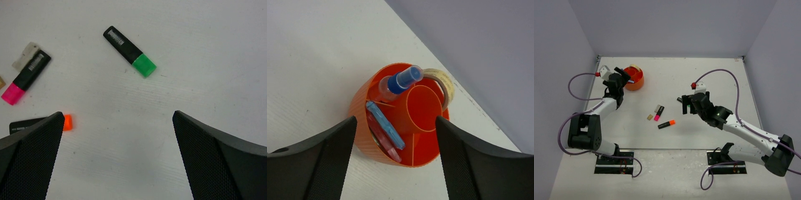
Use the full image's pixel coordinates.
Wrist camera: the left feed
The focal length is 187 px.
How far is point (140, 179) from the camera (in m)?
0.294
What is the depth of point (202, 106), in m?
0.299
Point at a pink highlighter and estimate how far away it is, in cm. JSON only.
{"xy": [27, 77], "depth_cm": 31.1}
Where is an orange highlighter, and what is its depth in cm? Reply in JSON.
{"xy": [68, 122], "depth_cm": 29.8}
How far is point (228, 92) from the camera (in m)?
0.298
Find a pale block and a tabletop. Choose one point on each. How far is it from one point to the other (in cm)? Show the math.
Pale block: pixel (25, 54), depth ≈ 32.0 cm
Tabletop: pixel (211, 24), depth ≈ 31.2 cm
Gap across the image ≈ 32.1 cm
Depth gap = 32.0 − 31.2 = 0.8 cm
Total distance = √(gap across the image² + depth gap²) = √(32.1² + 0.8²) = 32.1 cm
